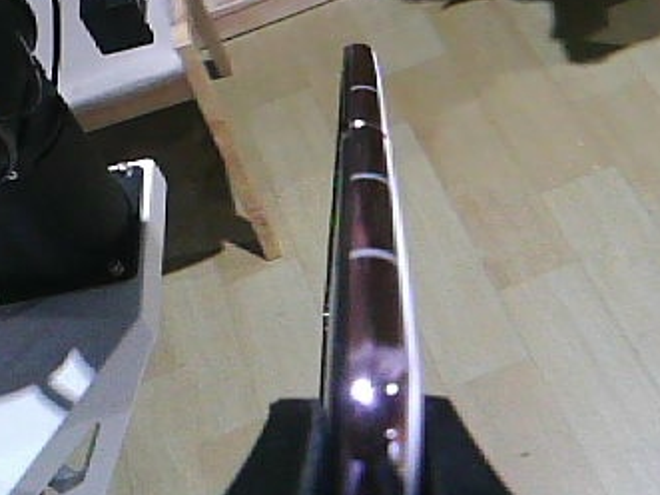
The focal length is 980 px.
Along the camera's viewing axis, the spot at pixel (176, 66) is 1241 mm out.
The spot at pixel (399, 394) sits 111 mm from the camera.
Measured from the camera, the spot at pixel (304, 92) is 1753 mm away.
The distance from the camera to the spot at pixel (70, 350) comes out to 521 mm.
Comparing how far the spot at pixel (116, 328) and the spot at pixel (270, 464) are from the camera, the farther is the spot at pixel (116, 328).
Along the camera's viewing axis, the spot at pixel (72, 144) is 512 mm out.
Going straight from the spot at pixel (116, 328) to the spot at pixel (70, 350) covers 25 mm.
